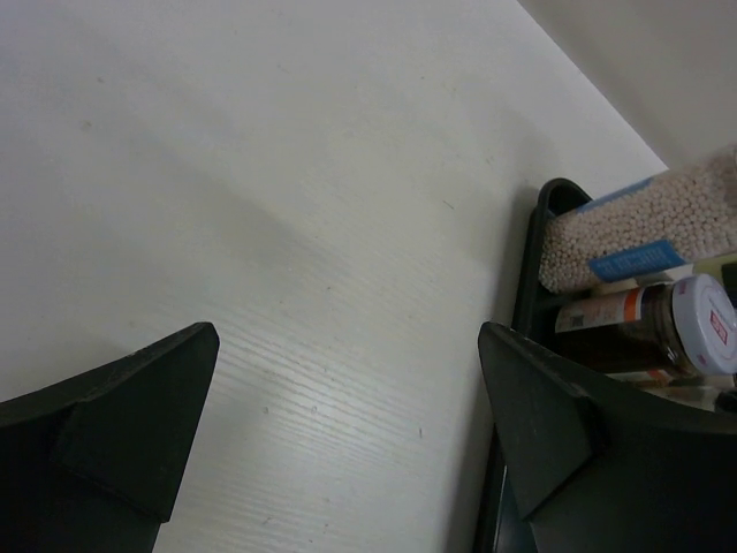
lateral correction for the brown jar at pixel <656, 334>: Right
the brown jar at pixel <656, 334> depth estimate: 26.7 centimetres
